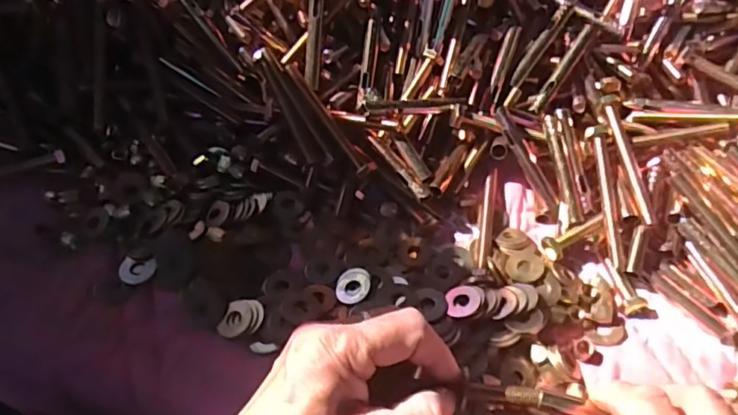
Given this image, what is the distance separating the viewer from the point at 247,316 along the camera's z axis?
0.355 metres

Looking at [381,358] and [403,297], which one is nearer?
[381,358]

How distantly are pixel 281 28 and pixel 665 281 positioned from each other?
1.143 feet

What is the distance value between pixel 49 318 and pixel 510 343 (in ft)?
0.939

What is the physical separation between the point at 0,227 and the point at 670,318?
461mm

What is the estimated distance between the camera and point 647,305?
1.221ft

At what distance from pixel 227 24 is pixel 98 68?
0.350 ft

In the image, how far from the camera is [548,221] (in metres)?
0.418

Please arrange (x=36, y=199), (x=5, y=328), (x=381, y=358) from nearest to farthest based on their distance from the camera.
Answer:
(x=381, y=358) < (x=5, y=328) < (x=36, y=199)

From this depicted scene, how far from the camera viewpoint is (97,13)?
1.398 ft

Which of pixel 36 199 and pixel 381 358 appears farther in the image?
pixel 36 199

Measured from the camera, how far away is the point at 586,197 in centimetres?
40.0

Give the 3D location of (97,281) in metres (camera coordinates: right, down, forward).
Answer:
(-0.180, 0.049, 0.367)

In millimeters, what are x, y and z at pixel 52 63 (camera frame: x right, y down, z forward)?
(-253, -115, 442)

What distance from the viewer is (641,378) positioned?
338 millimetres

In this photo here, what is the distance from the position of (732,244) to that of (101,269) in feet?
1.371

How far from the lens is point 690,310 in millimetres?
365

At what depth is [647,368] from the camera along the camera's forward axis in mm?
343

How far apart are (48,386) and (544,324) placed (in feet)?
1.021

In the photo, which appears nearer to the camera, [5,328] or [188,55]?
[5,328]

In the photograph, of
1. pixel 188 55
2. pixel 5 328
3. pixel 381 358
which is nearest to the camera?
pixel 381 358

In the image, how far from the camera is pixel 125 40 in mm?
446

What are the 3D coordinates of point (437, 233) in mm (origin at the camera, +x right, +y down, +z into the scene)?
(51, 20, 409)
